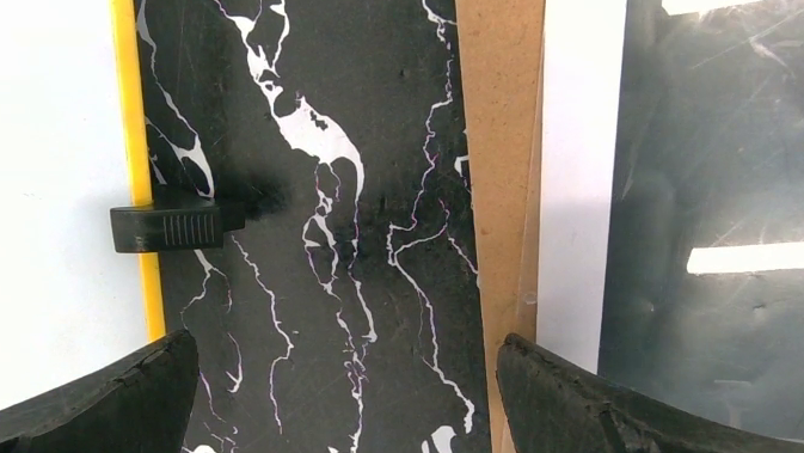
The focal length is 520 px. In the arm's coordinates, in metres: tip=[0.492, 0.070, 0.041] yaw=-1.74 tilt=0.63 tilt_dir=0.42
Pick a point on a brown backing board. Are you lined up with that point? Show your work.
Brown backing board: at (497, 169)
Where the gripper would land if lowered vertically: (374, 312)
Error right in the picture ≈ 0.035 m
Error up in the picture ≈ 0.050 m
Picture right, in the arm's axes = (cos(yaw), sin(yaw)) = (cos(-1.74), sin(-1.74)) = (-0.168, -0.986)
Picture up, in the arm's axes = (-sin(yaw), cos(yaw)) = (0.986, -0.168)
Move = error right · picture right + error up · picture up = 0.035 · (-0.168, -0.986) + 0.050 · (0.986, -0.168) = (0.043, -0.043) m
Target = tip + move = (0.492, 0.070) + (0.043, -0.043) = (0.535, 0.027) m
Distance to move = √(0.043² + (-0.043)²) = 0.061 m
Lined up (within 0.02 m)? 0.061 ≥ 0.02, so no
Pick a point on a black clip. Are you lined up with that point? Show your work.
Black clip: at (165, 226)
Where the gripper would land if lowered vertically: (374, 312)
Error right in the picture ≈ -0.054 m
Error up in the picture ≈ 0.031 m
Picture right, in the arm's axes = (cos(yaw), sin(yaw)) = (cos(-1.74), sin(-1.74)) = (-0.168, -0.986)
Picture up, in the arm's axes = (-sin(yaw), cos(yaw)) = (0.986, -0.168)
Move = error right · picture right + error up · picture up = -0.054 · (-0.168, -0.986) + 0.031 · (0.986, -0.168) = (0.040, 0.048) m
Target = tip + move = (0.492, 0.070) + (0.040, 0.048) = (0.532, 0.118) m
Distance to move = √(0.040² + 0.048²) = 0.062 m
Lined up (within 0.02 m)? 0.062 ≥ 0.02, so no
